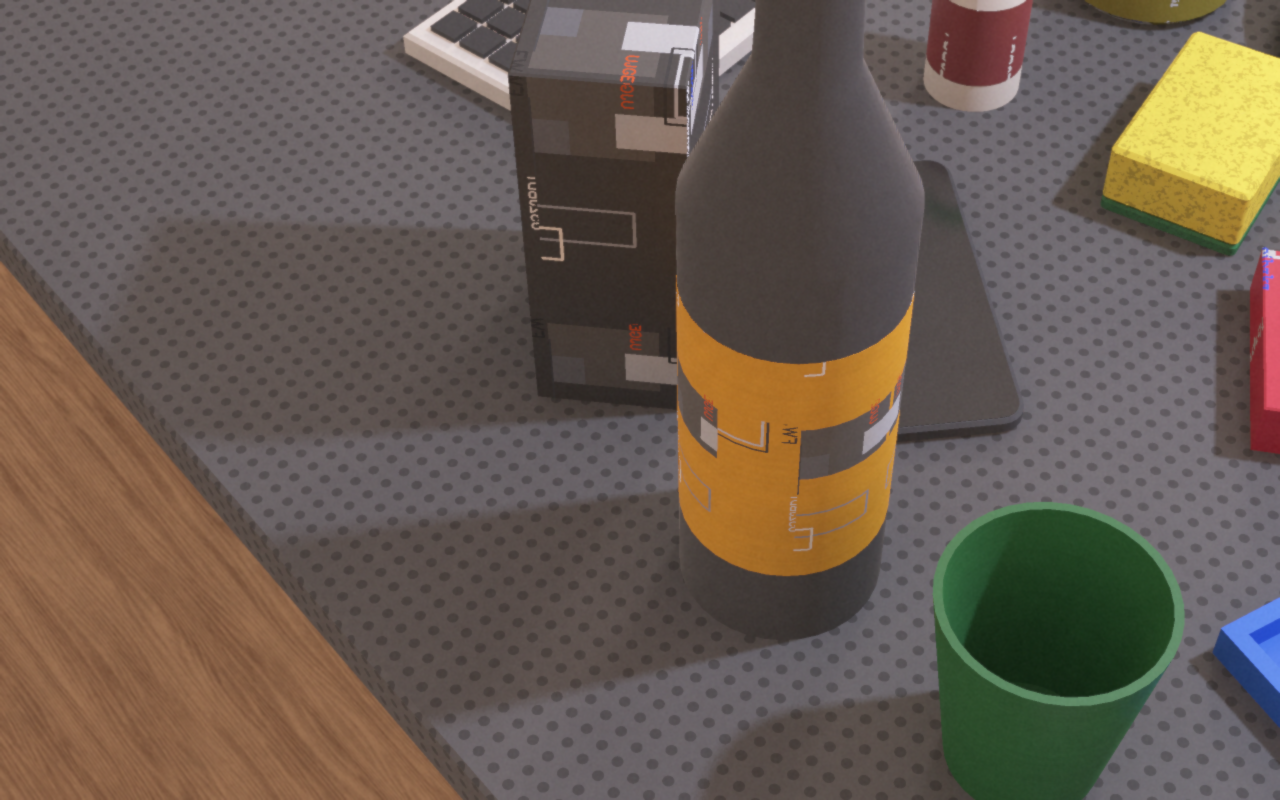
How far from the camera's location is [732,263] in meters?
0.56

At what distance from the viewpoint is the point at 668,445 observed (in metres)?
0.76

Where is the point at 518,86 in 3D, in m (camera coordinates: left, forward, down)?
(0.042, 0.655, -0.108)

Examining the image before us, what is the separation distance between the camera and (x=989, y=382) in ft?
2.52

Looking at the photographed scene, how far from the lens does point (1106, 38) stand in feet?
3.03

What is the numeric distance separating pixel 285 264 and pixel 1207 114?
1.337 ft

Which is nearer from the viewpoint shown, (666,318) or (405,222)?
(666,318)

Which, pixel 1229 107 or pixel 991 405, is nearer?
pixel 991 405

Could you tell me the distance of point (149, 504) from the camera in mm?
1955

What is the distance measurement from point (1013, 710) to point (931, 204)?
1.018 feet

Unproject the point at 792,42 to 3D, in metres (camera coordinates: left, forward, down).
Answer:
(-0.042, 0.521, -0.098)

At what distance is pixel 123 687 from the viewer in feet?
5.94

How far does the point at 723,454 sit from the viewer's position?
0.63 m

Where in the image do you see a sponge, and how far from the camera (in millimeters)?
[1202,146], 817 millimeters

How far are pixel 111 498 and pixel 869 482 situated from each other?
4.781 ft

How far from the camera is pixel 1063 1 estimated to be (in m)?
0.94

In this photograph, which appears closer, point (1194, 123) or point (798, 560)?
point (798, 560)

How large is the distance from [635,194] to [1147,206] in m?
0.26
